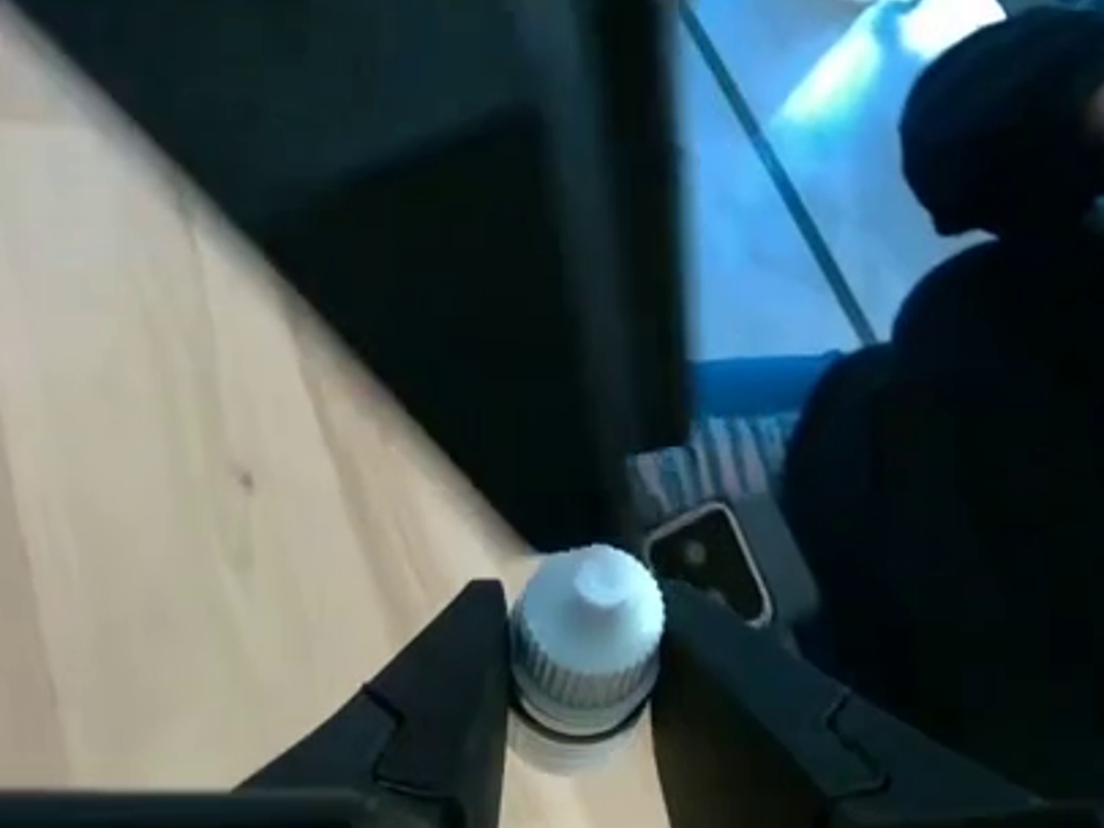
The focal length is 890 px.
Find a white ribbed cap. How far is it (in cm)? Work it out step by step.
Pixel: (584, 630)
Opposite edges: (513, 642), (661, 642)
Size in the image = 661 - 513 = 148 px
Physical size: about 1.5 cm
Depth = focal length * physical size / size in the image = 890 * 1.5 / 148 = 9.0 cm
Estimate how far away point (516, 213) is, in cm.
6.3
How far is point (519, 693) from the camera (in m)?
0.095
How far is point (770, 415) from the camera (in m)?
0.845
